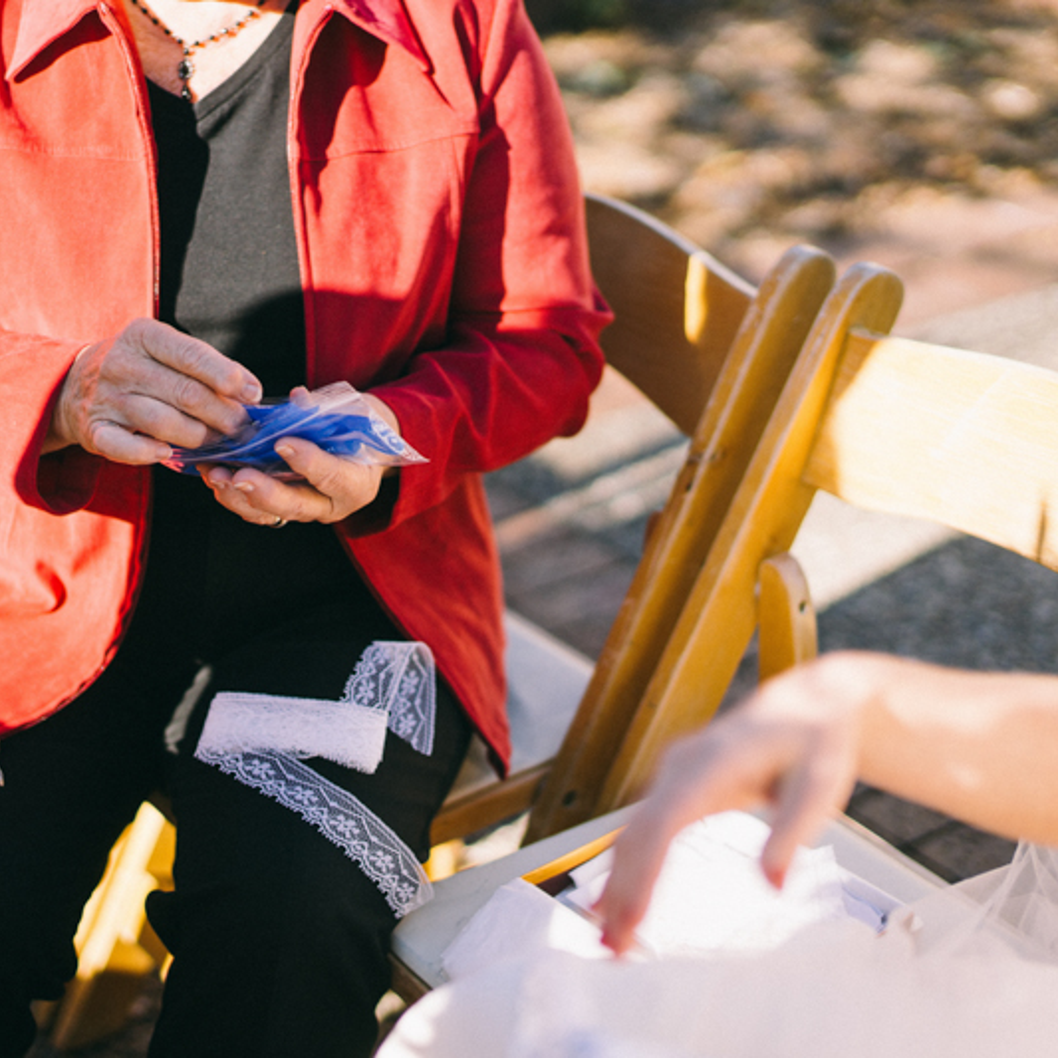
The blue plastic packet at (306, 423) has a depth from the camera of 100.3 cm.
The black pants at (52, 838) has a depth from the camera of 108.6 cm.
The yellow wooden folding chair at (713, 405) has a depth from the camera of 116.4 cm.
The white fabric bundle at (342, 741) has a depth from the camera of 107.3 cm.
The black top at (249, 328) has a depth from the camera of 113.8 cm.
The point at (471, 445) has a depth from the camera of 114.4 cm.
